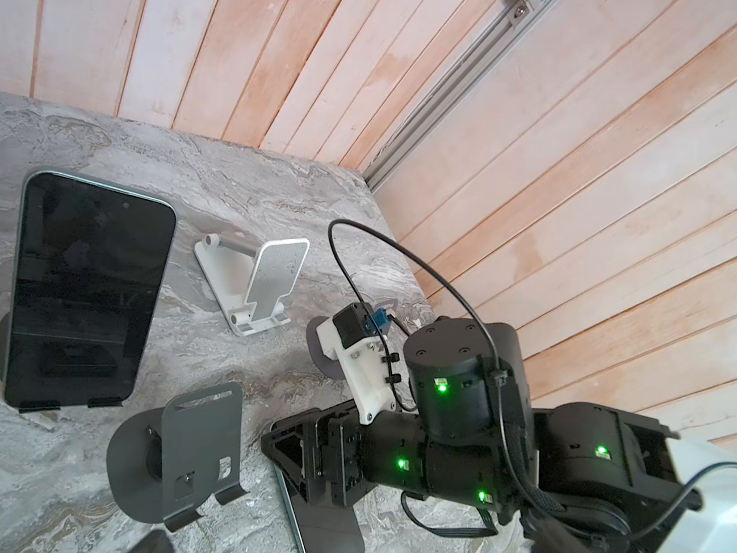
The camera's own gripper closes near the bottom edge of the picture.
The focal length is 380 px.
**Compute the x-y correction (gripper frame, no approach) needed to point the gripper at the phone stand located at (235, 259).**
Move the gripper 0.129m to the left and 0.044m down.

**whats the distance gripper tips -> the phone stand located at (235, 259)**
Around 0.394m to the phone stand located at (235, 259).

